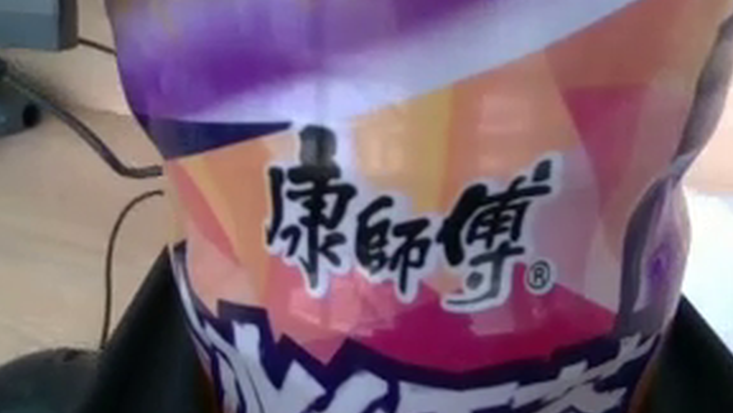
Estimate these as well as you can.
[request] Work out how far the bottle at <446, 268> is from the camera's viewpoint. Roughly is fine.
[reply] 7 cm
[request] I'd like the distance from the camera to the spot at <67, 220>. Roughly is fine.
[reply] 45 cm
[request] what depth is the spot at <403, 126> at
Roughly is fine.
[reply] 6 cm
[request] For the spot at <75, 314> and the spot at <355, 200>, which is farther from the camera?
[reply] The spot at <75, 314>
[request] What's the depth to the spot at <276, 340>? Roughly is fine.
[reply] 8 cm
[request] Find the real distance, not the image one, between the bottle at <446, 268> and the spot at <67, 220>. Roughly is fine.
[reply] 42 cm
[request] distance camera the spot at <632, 246>
Roughly is fine.
[reply] 7 cm
[request] what's the real distance the spot at <75, 314> to the spot at <276, 340>
Roughly is fine.
[reply] 33 cm
